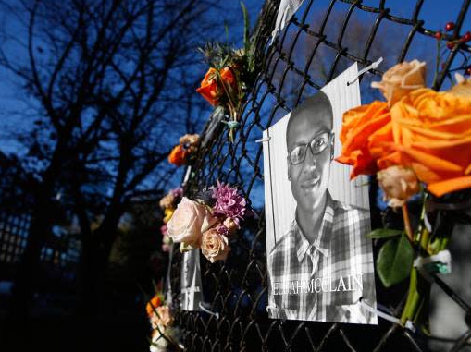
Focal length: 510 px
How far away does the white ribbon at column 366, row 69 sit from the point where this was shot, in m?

0.464

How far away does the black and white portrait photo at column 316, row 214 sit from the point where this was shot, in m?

0.524

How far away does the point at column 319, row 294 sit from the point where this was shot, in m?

0.503

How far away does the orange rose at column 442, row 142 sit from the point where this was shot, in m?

0.342

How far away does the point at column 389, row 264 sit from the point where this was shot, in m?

0.386

